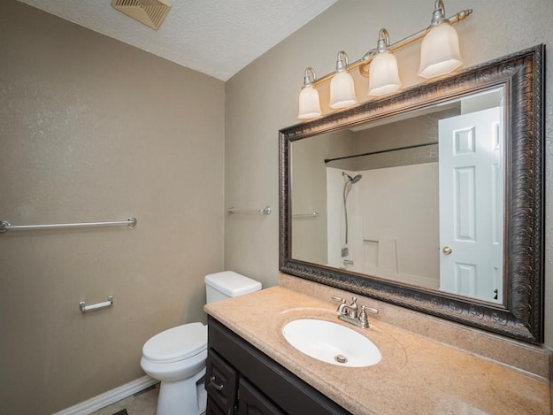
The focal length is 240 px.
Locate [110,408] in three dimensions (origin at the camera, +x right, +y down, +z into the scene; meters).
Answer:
(-1.06, 1.28, 1.55)

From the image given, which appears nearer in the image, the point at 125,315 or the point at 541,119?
the point at 541,119

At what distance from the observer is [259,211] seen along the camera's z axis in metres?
1.71

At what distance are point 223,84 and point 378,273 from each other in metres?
1.92

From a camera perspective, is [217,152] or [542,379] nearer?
[542,379]

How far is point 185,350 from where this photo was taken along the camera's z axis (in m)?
1.42

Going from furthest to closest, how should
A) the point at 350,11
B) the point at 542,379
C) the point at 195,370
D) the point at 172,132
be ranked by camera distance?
the point at 172,132, the point at 195,370, the point at 350,11, the point at 542,379

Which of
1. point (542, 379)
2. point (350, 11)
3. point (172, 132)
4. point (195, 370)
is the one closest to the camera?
point (542, 379)

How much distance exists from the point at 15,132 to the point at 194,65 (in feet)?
3.85

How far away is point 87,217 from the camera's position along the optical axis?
1.50 m

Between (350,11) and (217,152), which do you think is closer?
(350,11)

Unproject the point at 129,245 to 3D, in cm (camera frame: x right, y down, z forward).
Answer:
(-100, 26, 165)

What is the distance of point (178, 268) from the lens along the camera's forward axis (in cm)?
185

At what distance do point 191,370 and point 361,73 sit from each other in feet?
5.93

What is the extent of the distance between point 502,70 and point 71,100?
2.06 meters

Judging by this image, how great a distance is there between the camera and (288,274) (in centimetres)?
148

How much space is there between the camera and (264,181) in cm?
170

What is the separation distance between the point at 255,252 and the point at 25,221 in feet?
4.34

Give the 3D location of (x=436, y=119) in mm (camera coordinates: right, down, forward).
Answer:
(604, -334, 912)

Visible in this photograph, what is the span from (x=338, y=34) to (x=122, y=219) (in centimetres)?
170

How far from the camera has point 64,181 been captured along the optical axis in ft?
4.69

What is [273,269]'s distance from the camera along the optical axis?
62.9 inches

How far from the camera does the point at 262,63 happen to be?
170 cm
